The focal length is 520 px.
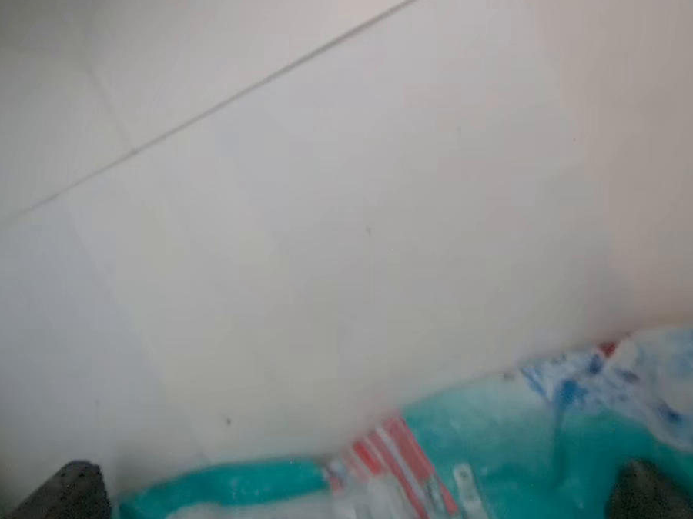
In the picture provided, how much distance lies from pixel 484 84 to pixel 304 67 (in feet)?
0.11

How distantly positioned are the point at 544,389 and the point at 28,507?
88mm

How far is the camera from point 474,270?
3.89 inches

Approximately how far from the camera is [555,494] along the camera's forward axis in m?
0.10

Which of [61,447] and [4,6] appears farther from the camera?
[61,447]

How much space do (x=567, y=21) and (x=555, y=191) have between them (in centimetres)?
2.8

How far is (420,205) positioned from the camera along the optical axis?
3.74 inches

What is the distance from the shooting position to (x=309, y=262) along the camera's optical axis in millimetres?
99

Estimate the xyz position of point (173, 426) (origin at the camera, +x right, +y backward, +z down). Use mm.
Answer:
(-34, -108, 30)

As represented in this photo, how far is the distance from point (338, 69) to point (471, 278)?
0.04m

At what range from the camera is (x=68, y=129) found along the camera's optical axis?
0.09 metres

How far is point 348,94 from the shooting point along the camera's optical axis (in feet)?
0.29

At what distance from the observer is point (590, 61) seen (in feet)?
0.28

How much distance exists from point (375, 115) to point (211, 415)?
0.210 ft

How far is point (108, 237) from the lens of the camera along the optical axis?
9.6 cm

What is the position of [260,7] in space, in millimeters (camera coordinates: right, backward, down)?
(-15, -86, -41)

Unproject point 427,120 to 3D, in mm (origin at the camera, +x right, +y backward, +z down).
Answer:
(15, -91, -24)

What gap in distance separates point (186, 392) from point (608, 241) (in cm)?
8.6

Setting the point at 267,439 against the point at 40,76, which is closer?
the point at 40,76

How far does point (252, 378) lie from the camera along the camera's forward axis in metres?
0.10
